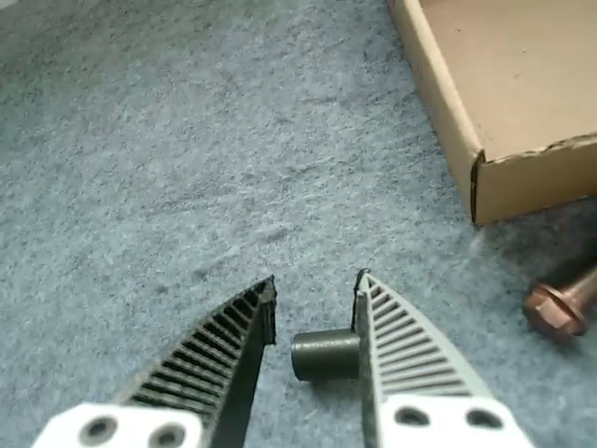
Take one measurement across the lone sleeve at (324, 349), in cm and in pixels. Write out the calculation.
True size ~ 1.7 cm
Edges: (323, 331), (328, 380)
Apparent size = sqrt((328 - 323)**2 + (380 - 331)**2) = 49 px
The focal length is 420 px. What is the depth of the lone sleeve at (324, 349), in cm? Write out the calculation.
Distance = focal length * true size / apparent size = 420 * 1.7 / 49 = 14.6 cm
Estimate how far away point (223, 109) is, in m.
0.25
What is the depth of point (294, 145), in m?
0.22
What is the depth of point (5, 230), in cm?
27.9
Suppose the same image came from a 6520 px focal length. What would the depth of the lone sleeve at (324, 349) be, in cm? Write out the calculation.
Distance = focal length * true size / apparent size = 6520 * 1.7 / 49 = 226.2 cm
